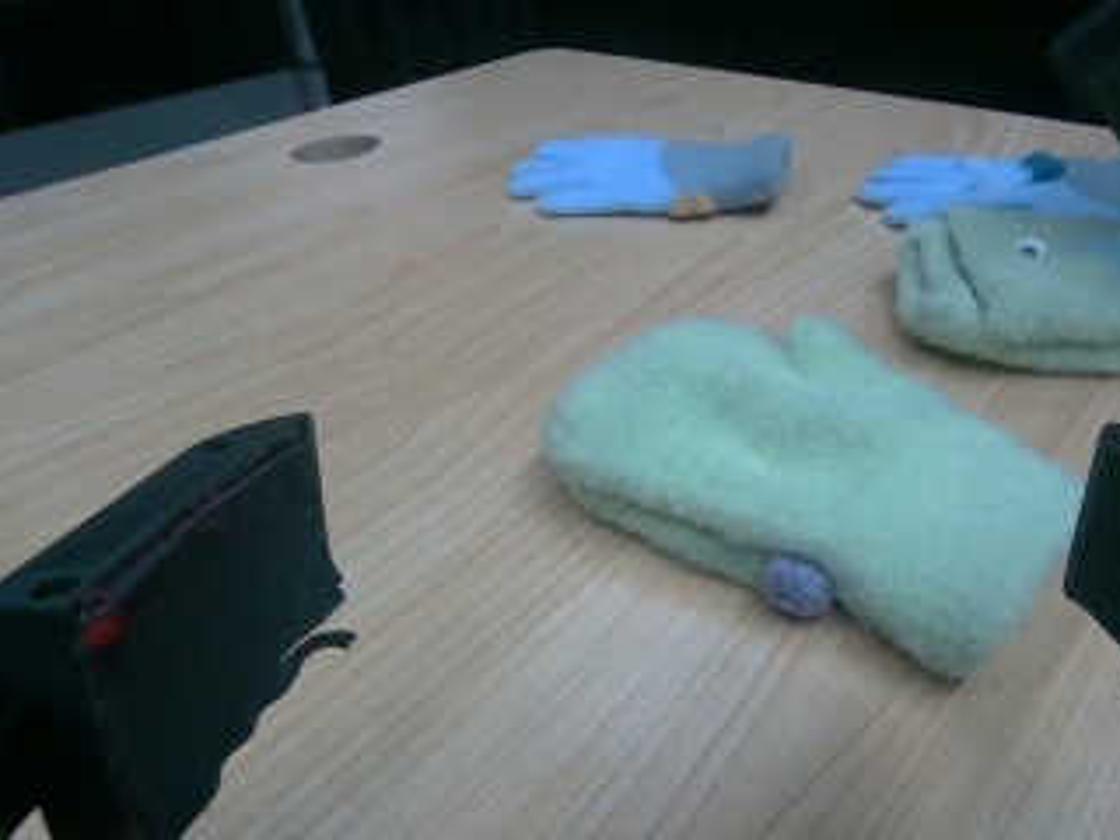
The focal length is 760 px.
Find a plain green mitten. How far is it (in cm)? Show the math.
Position in the image: (813, 477)
Endpoints: (599, 361), (1042, 587)
Size in pixels = sqrt((1042 - 599)^2 + (587 - 361)^2) = 497 px
Physical size: about 10.7 cm
Depth = focal length * physical size / size in pixels = 760 * 10.7 / 497 = 16.4 cm
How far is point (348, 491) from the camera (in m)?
0.196
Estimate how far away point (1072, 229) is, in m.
0.242
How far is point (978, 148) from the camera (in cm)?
37.5
